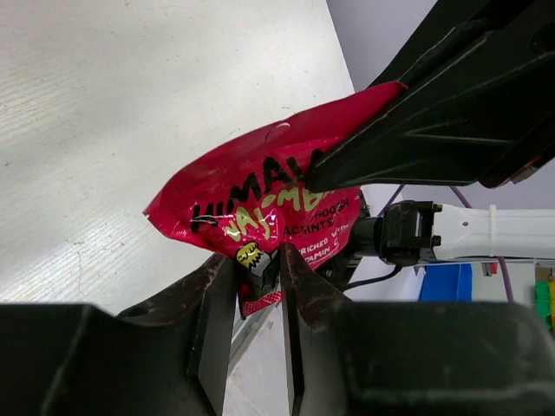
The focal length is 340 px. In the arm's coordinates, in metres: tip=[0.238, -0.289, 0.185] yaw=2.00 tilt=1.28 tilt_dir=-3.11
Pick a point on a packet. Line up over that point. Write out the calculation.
Packet: at (238, 203)
Spot straight below the gripper: (89, 260)
Offset right in the image ≈ -0.029 m (measured in the arm's xy plane; from this camera angle, the point appears right of the landing spot)
Offset up in the image ≈ 0.014 m
Image right, in the arm's axes = (cos(yaw), sin(yaw)) = (cos(2.00), sin(2.00)) = (-0.416, 0.909)
Image up, in the arm's axes = (-sin(yaw), cos(yaw)) = (-0.909, -0.416)
Move = offset right × image right + offset up × image up = -0.029 × (-0.416, 0.909) + 0.014 × (-0.909, -0.416) = (-0.001, -0.032) m
New position = tip + move = (0.238, -0.289) + (-0.001, -0.032) = (0.237, -0.321) m
Length of the move = √((-0.001)² + (-0.032)²) = 0.032 m
Lined up already (within 0.02 m)? 0.032 ≥ 0.02, so no
